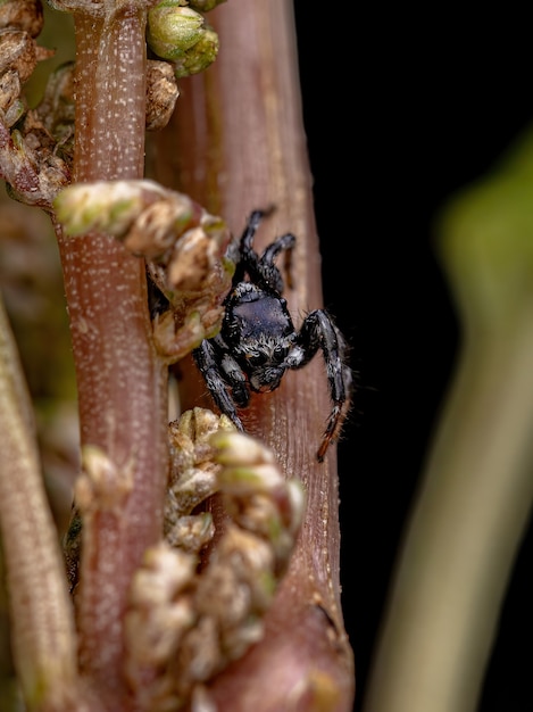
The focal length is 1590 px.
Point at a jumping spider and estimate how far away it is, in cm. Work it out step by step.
Pixel: (268, 338)
Opposite edges: (248, 220), (318, 461)
Span in pixels = √((318 - 248)² + (461 - 220)²) = 251 px
True span ≈ 1.0 cm
Distance from the camera = focal length · true span / span in pixels = 1590 · 1.0 / 251 = 6.3 cm
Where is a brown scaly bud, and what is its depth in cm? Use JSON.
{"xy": [164, 250], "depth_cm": 4.7}
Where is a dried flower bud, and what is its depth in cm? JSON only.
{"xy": [160, 93], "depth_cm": 5.2}
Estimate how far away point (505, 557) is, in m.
0.08
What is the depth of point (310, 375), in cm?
6.3
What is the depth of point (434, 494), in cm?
7.9
